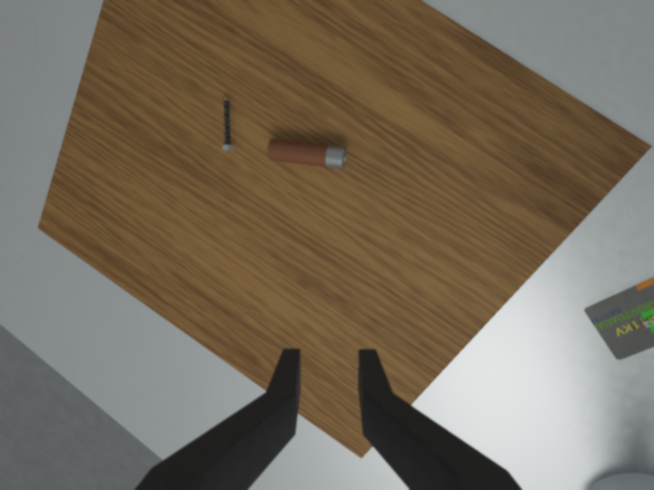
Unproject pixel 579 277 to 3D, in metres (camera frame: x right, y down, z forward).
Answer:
(0.202, 0.026, 0.344)

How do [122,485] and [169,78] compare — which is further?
[122,485]

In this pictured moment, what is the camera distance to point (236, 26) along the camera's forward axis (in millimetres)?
356

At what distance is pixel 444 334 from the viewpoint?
0.389 meters

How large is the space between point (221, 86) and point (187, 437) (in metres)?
0.407

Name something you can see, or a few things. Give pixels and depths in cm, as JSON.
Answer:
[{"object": "battery", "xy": [307, 153], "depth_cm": 35.3}, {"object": "bolt", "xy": [227, 133], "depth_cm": 38.0}]

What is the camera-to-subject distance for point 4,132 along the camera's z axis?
0.456m

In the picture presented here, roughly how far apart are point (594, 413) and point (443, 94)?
0.301 meters

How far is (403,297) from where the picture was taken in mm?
389

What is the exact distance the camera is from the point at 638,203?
0.318 meters

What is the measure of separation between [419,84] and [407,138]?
4.1cm

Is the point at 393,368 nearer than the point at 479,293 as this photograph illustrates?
No

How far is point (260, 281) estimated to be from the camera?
42.5 centimetres

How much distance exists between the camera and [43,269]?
0.503 meters

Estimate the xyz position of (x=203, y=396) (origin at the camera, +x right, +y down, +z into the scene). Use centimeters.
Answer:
(-14.1, 17.3, 49.5)

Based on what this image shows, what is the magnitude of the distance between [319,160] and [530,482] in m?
0.364

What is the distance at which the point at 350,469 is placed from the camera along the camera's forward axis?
18.47 inches

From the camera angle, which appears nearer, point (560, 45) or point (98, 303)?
point (560, 45)
